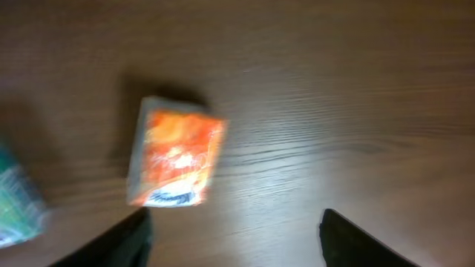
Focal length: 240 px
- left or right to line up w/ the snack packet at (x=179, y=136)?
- left
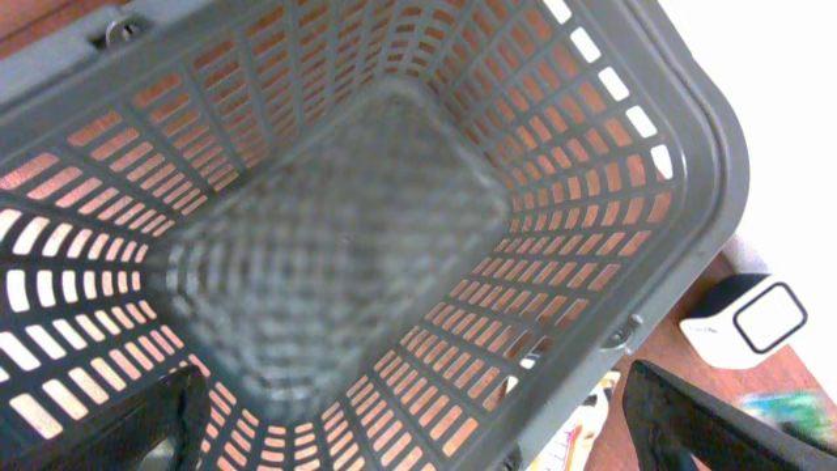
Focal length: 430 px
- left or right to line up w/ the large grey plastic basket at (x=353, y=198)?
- left
